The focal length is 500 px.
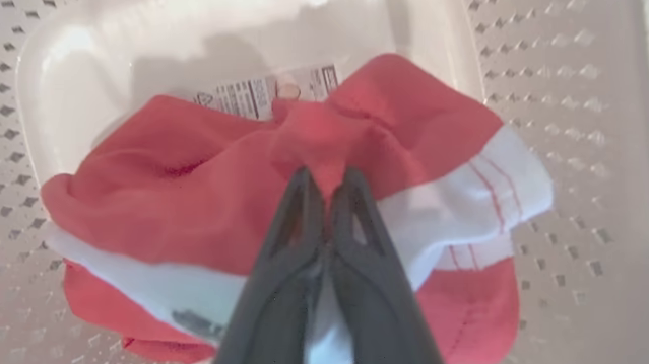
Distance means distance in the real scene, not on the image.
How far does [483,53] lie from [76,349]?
24.6cm

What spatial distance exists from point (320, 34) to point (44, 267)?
0.19m

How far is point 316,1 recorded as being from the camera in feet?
0.89

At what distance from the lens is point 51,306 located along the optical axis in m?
0.26

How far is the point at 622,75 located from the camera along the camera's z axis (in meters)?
0.15

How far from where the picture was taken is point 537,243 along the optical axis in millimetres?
220

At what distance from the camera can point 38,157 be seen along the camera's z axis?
0.29 metres

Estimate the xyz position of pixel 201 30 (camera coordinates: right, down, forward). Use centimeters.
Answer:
(-6.9, -8.4, 27.3)

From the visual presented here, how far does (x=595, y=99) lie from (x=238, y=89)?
0.609ft

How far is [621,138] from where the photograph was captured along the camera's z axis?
0.514 ft

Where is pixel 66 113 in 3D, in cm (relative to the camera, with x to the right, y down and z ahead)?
(-15.1, -4.0, 29.4)

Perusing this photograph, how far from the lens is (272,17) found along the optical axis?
0.27 metres

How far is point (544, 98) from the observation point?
0.20m
